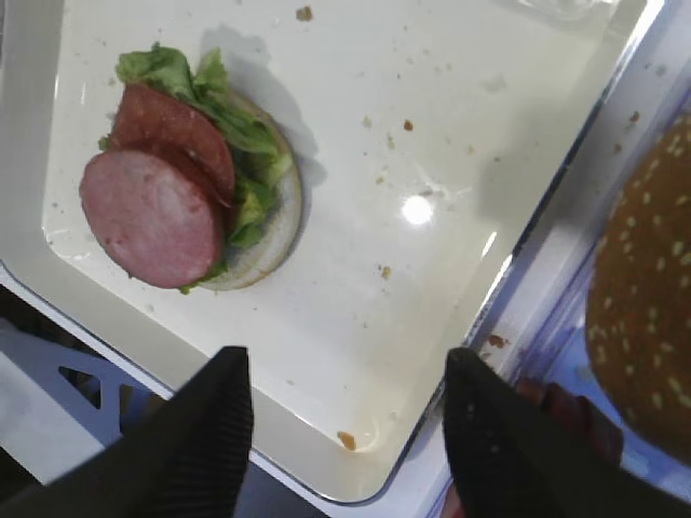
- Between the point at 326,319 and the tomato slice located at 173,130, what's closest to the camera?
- The tomato slice located at 173,130
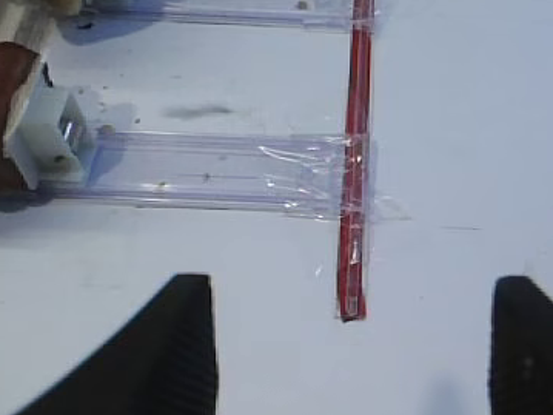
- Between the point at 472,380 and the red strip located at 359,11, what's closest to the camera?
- The point at 472,380
